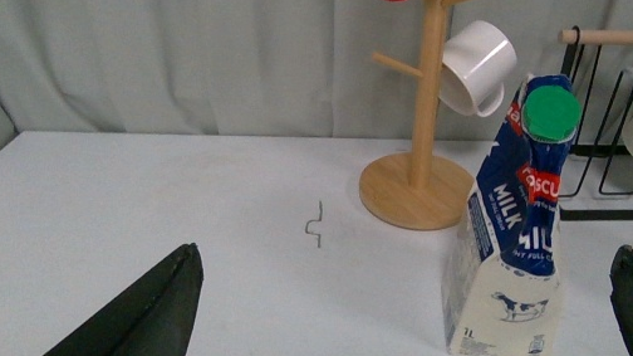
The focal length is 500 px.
Q: How far apart sideways are the gripper tips and the wooden stand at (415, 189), and in what direction?
A. right: 5.8 centimeters B. left: 5.8 centimeters
A: A
Q: How far am I from the milk carton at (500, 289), measured at the fingertips?
A. 48.1 centimeters B. 24.1 centimeters
A: B
Q: Compute the lateral displacement of the green cap from the center of the fingertips.
A. right: 10.1 centimeters B. left: 10.1 centimeters
A: A
Q: How far in front of the end effector tip, along its axis, is the green cap?
A. 28.4 centimeters B. 47.5 centimeters C. 17.0 centimeters
A: C
Q: Is the wooden stand beyond where the jaws end up after a 50 centimeters advance along their pointing direction?
A. Yes B. No
A: B
